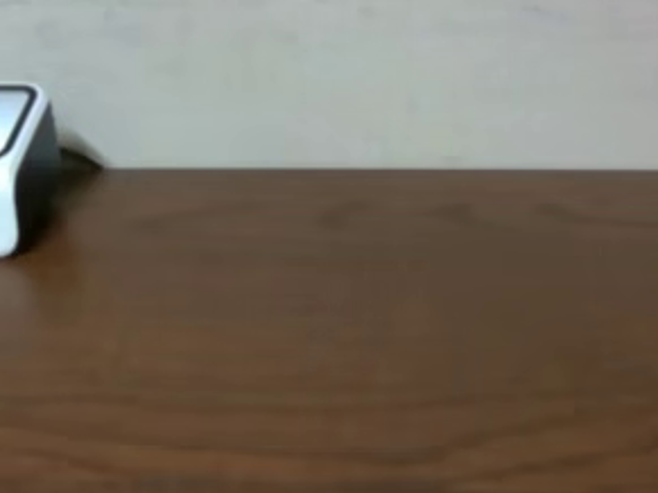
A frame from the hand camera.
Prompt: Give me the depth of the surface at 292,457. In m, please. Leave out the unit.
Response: 0.334

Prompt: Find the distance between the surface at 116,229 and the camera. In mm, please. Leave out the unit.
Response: 519

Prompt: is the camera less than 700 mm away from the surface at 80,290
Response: yes

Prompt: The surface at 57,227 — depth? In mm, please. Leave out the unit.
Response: 523

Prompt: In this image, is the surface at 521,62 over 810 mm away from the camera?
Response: no

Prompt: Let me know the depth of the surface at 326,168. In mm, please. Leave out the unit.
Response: 618

